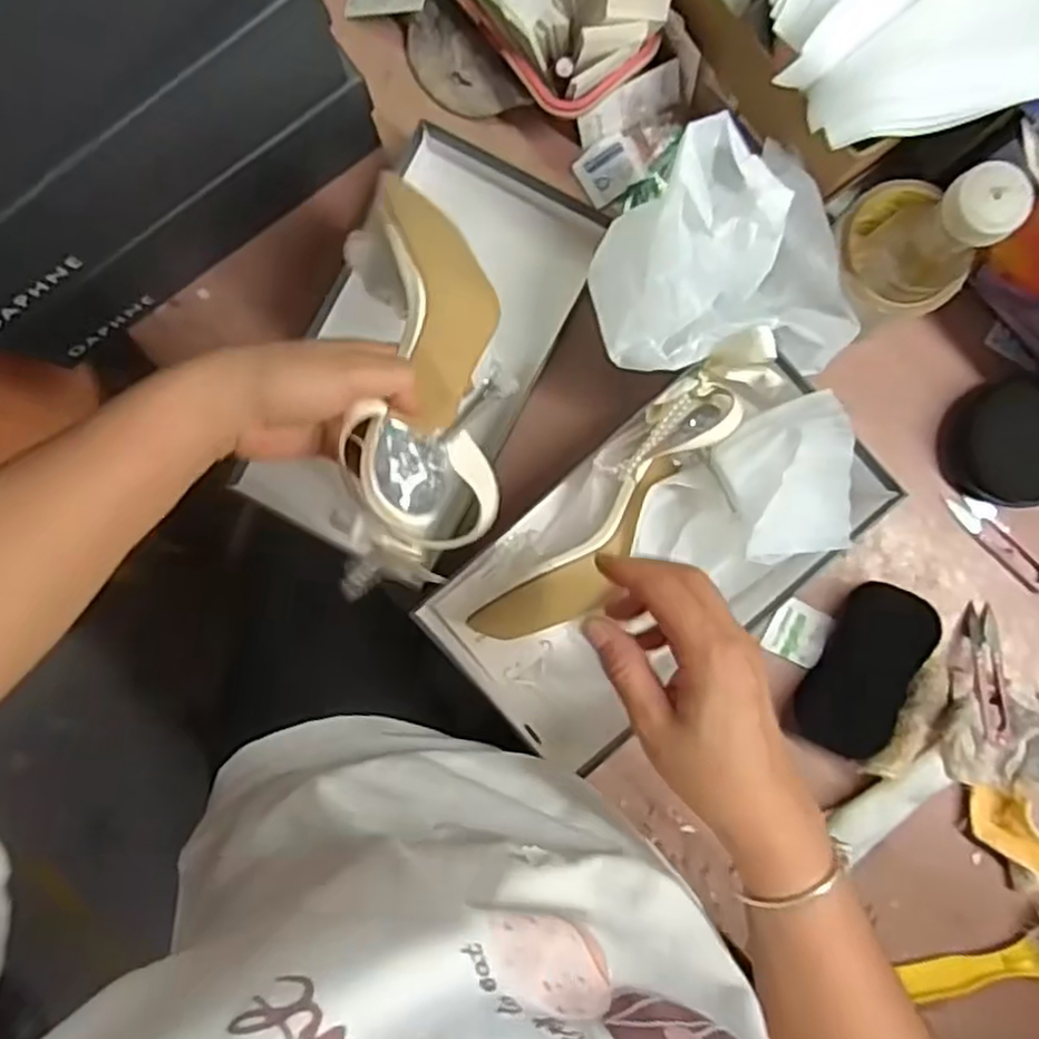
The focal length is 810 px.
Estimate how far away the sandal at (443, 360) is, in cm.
45.7
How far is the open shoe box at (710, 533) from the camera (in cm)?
56.0
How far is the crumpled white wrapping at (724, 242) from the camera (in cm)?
52.3
